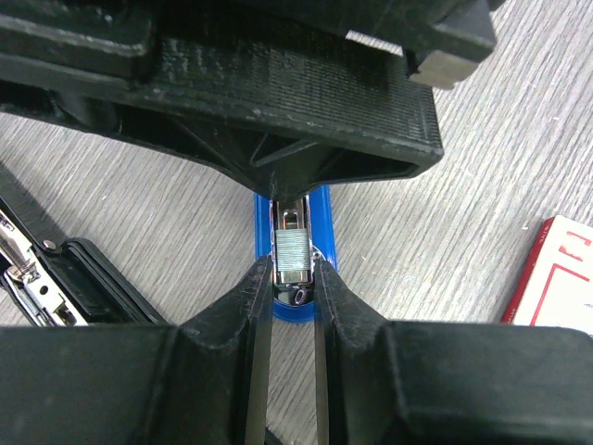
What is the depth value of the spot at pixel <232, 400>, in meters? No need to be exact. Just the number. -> 0.06
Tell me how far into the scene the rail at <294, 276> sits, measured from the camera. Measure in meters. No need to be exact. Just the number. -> 0.14
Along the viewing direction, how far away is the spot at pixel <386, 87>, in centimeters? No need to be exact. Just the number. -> 7
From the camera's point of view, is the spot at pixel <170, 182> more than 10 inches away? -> no
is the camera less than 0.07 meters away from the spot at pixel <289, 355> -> no
